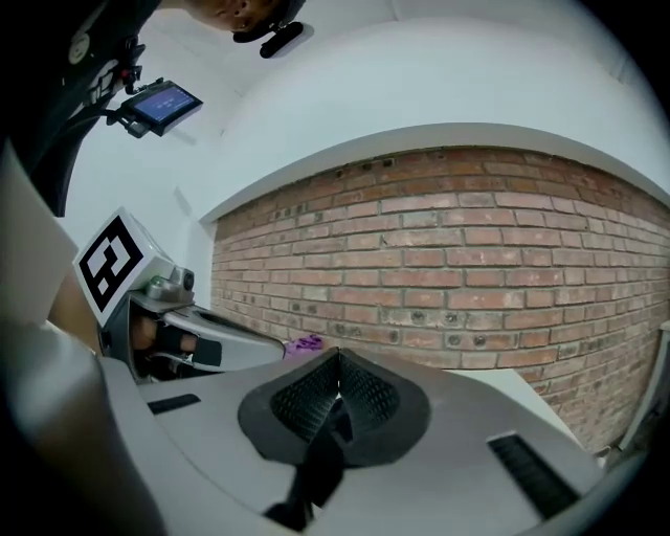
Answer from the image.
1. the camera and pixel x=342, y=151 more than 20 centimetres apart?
Yes
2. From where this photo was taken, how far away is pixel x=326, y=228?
57.5 centimetres
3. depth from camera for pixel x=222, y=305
88.2 centimetres
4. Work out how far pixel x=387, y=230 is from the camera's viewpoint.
47.9 centimetres
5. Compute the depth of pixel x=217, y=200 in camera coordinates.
75.7 centimetres
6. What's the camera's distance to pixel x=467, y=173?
37.0 centimetres
